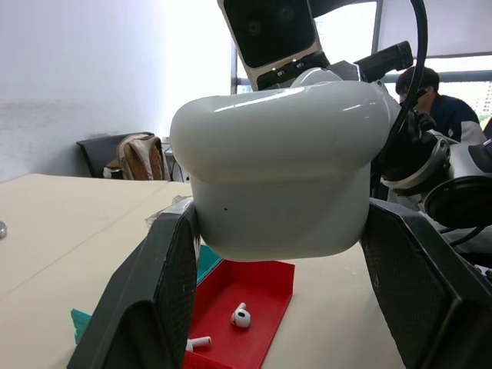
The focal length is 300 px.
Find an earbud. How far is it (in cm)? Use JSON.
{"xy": [241, 318], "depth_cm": 27.4}
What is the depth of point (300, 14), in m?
0.158
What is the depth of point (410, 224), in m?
0.071
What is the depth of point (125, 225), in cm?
51.5
